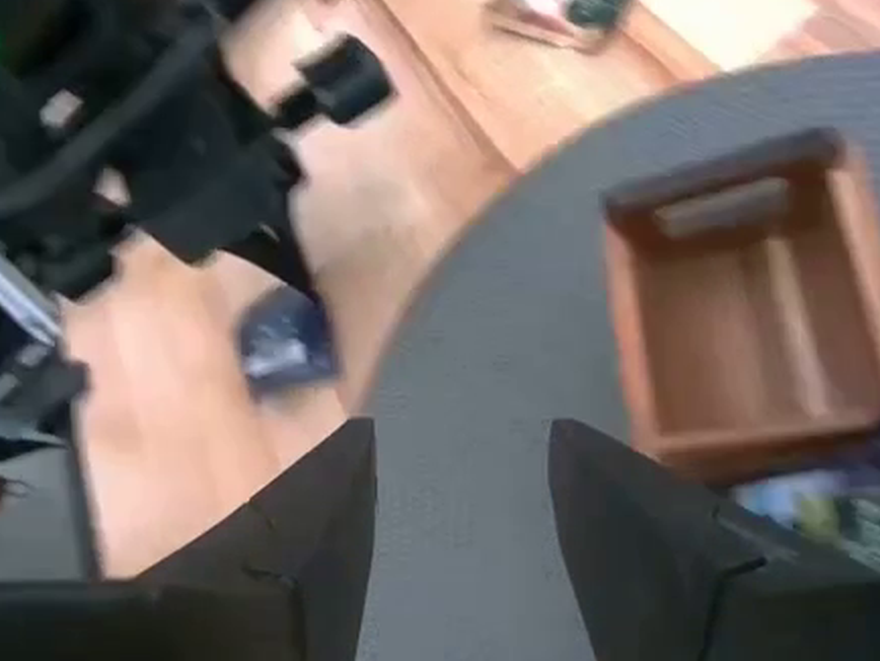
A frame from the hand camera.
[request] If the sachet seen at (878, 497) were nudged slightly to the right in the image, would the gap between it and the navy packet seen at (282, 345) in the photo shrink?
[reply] no
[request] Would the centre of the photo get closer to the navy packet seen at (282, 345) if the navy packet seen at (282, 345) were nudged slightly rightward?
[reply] yes
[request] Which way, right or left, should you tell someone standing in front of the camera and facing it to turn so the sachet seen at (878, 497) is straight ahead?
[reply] left
